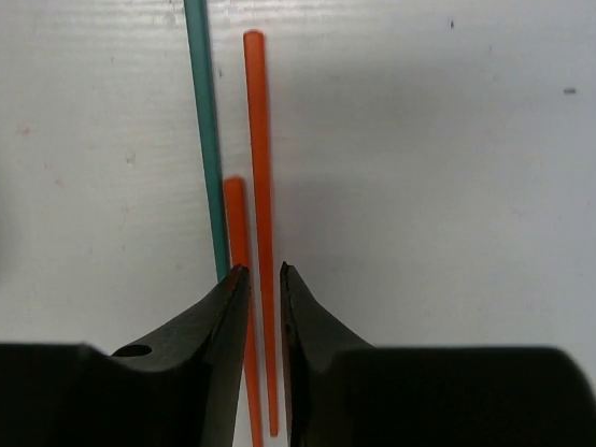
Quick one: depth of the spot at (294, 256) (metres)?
Its depth is about 0.177 m.
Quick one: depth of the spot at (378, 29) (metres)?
Its depth is about 0.145 m.
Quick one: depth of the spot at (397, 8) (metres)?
Its depth is about 0.143 m.
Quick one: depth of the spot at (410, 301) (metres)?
Its depth is about 0.188 m.
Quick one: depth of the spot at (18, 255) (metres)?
Its depth is about 0.171 m.
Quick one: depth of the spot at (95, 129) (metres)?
Its depth is about 0.153 m.
